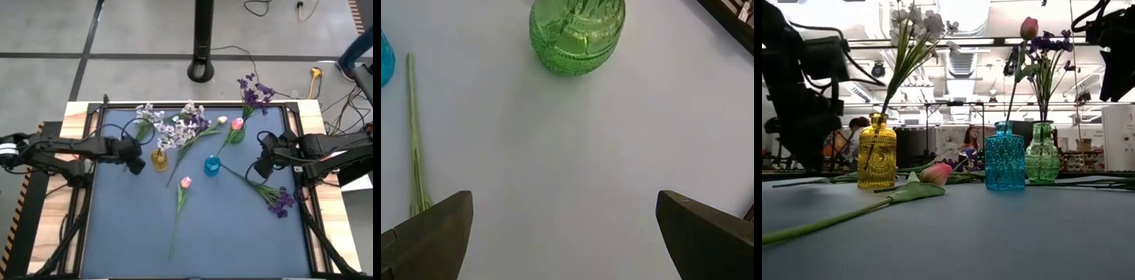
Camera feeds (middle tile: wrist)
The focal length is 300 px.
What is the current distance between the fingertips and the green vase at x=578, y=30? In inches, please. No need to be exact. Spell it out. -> Six inches
